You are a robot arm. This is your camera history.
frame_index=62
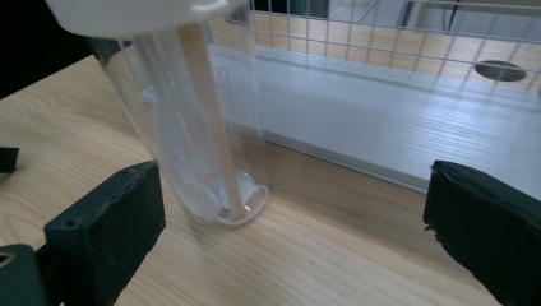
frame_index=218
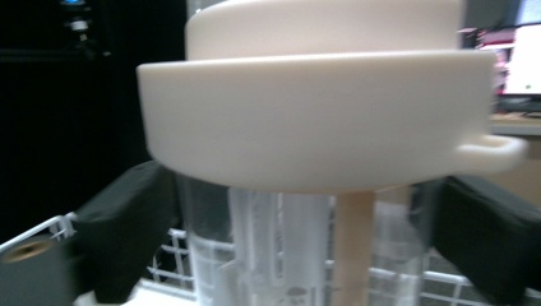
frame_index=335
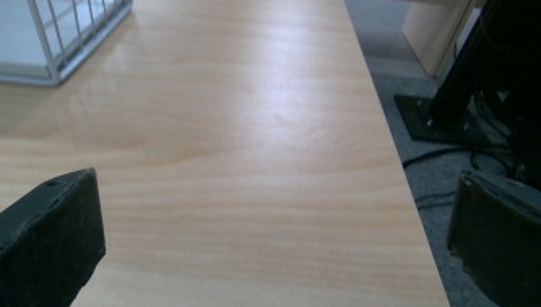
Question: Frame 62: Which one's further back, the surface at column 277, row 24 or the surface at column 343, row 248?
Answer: Between the surface at column 277, row 24 and the surface at column 343, row 248, the more distant from the lens is the surface at column 277, row 24.

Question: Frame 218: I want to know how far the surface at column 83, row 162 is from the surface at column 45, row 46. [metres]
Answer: As the crow flies, the surface at column 83, row 162 to the surface at column 45, row 46 is 0.460 meters.

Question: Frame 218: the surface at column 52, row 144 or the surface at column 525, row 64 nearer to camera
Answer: Of the surface at column 52, row 144 and the surface at column 525, row 64, nearest the camera position is the surface at column 52, row 144.

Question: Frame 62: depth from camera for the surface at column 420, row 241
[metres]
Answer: The depth of the surface at column 420, row 241 is 0.182 meters.

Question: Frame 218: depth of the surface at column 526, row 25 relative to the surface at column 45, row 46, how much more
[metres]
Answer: With the surface at column 45, row 46 set to zero depth, the surface at column 526, row 25 sits at 0.379 meters.

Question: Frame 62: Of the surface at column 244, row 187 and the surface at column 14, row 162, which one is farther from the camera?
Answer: Checking the surface at column 14, row 162 against the surface at column 244, row 187, the farther from the camera turns out to be the surface at column 14, row 162.

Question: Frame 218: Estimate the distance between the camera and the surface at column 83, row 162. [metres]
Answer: From where the picture was taken, the surface at column 83, row 162 is about 1.165 meters away.

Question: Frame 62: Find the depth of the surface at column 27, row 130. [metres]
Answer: The estimated depth of the surface at column 27, row 130 from the camera is 0.315 meters.

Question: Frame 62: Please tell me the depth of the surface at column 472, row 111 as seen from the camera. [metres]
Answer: Relative to the camera, the surface at column 472, row 111 sits at a depth of 0.243 meters.

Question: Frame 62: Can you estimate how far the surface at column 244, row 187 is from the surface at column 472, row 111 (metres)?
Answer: From the surface at column 472, row 111 to the surface at column 244, row 187 it is 0.211 meters.

